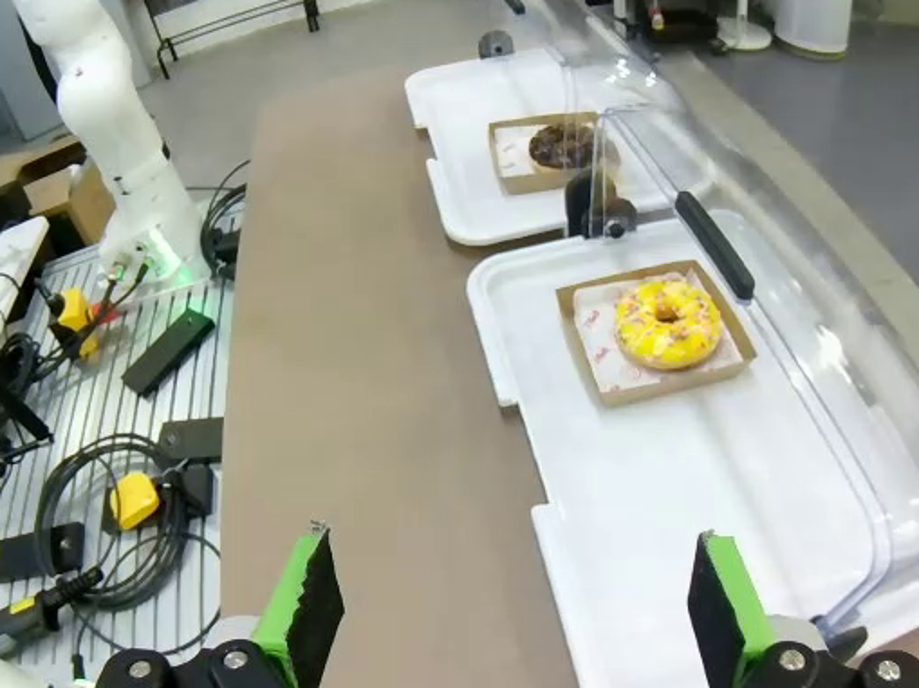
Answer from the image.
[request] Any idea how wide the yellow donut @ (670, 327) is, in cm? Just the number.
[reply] 9.3
